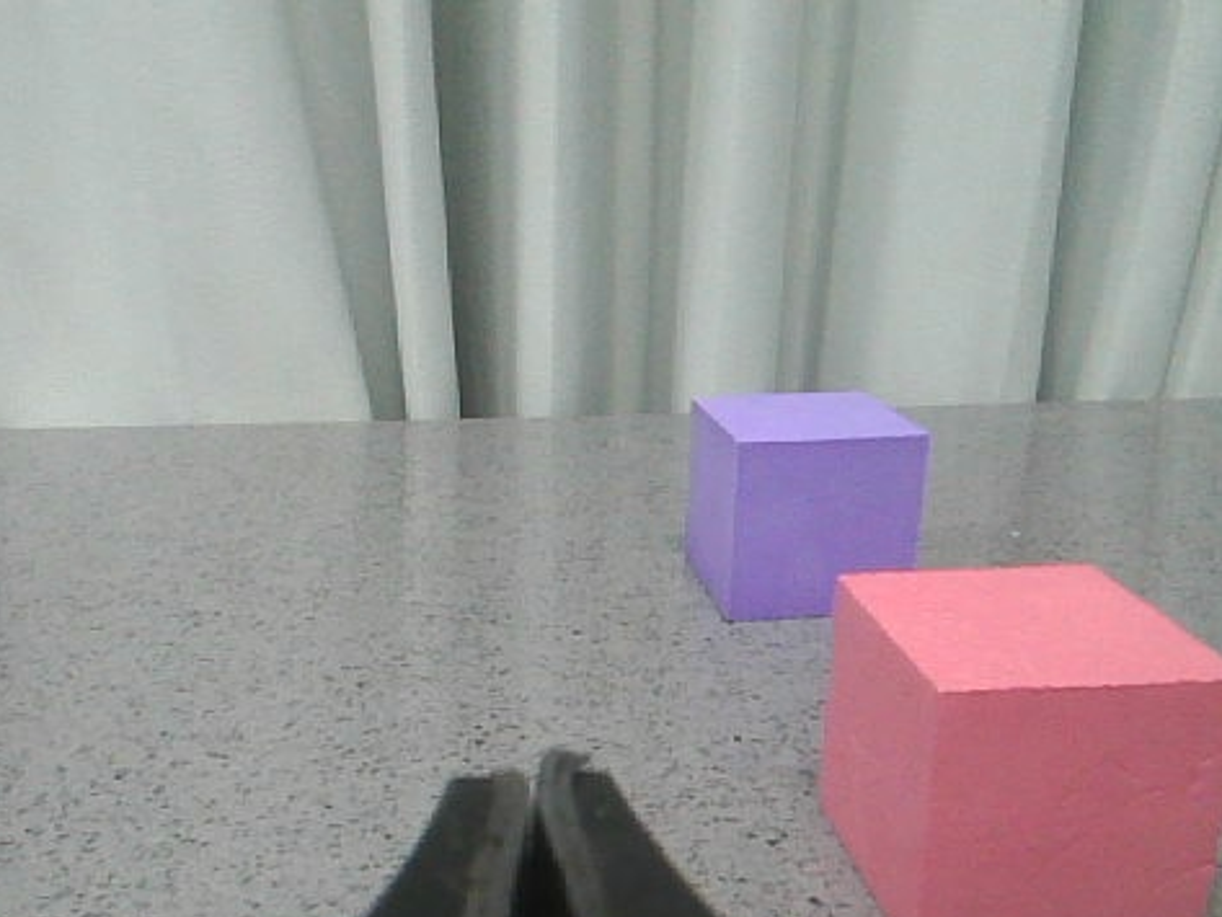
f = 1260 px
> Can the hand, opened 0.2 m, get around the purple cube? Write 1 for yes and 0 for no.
1
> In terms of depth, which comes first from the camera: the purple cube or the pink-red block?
the pink-red block
